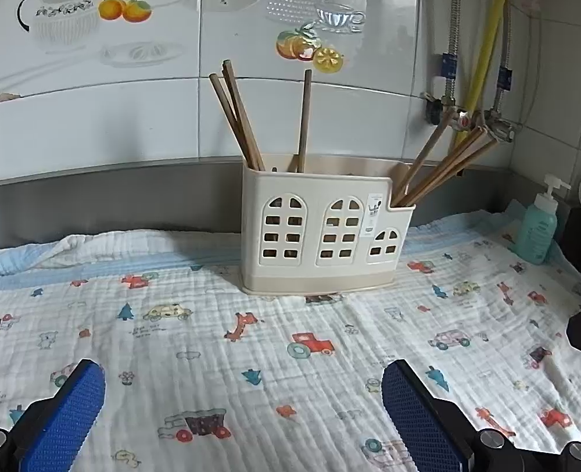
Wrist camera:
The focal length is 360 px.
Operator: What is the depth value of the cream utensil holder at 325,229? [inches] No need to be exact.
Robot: 15 inches.
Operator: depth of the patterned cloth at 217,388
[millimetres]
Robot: 272 millimetres.
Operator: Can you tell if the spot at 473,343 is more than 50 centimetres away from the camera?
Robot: No.
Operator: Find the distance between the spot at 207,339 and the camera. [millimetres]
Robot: 319 millimetres.
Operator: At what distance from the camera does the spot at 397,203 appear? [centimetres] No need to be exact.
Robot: 39 centimetres.
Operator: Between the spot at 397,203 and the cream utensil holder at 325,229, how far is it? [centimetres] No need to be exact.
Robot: 9 centimetres.
